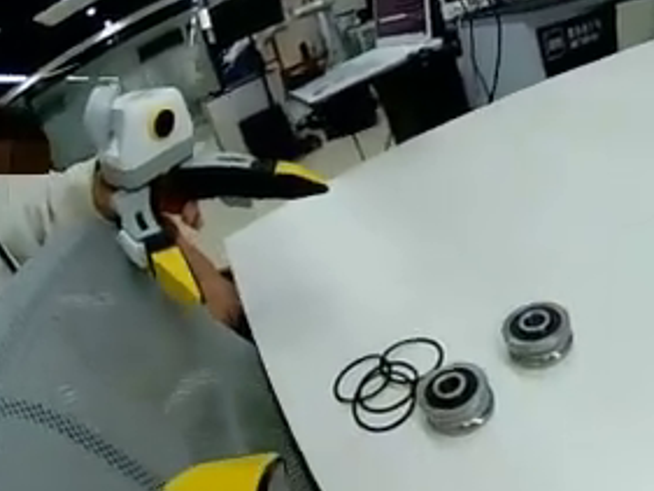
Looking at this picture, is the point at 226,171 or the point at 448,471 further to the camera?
the point at 226,171

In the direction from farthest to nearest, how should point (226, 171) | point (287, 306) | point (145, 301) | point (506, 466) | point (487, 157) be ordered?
point (487, 157) → point (287, 306) → point (226, 171) → point (145, 301) → point (506, 466)

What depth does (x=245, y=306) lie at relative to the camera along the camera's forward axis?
19.63 inches

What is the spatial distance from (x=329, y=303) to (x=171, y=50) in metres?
5.58

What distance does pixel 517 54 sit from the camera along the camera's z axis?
2.08 metres

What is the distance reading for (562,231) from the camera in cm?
36.9

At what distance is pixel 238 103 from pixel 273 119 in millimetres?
348

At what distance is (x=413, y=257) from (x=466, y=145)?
0.857 ft

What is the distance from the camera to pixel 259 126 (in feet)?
13.82

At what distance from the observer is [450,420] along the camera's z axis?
24.7 centimetres

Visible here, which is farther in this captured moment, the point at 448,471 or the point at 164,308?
the point at 164,308

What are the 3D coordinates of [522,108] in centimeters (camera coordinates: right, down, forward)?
(28.9, -21.2, 68.8)

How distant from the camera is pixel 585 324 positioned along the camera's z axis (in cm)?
27.2

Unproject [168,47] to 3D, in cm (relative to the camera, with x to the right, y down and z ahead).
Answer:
(-203.0, -220.3, 533.0)

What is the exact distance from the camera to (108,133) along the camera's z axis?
14.18 inches

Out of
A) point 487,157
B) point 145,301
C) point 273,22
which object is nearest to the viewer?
point 145,301

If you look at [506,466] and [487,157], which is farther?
[487,157]

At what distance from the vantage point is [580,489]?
0.19m

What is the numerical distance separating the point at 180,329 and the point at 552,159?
41.3cm

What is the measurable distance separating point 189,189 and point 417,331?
221 mm

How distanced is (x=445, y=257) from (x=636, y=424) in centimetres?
23.6

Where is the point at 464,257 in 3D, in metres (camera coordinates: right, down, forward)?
(0.114, 0.010, 0.401)

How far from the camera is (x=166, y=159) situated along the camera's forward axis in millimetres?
384
